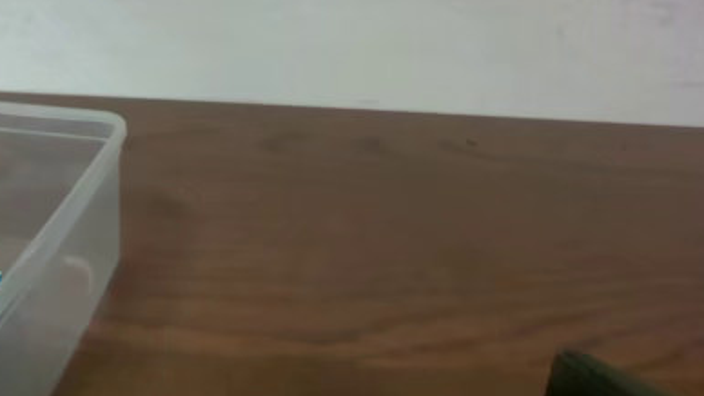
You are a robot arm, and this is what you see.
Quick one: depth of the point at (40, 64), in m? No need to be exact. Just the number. 0.56
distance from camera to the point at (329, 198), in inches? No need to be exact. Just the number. 18
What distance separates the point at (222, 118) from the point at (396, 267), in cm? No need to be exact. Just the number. 26
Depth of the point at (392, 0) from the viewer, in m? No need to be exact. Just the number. 0.57
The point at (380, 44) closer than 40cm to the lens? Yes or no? no
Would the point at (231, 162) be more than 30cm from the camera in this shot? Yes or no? yes
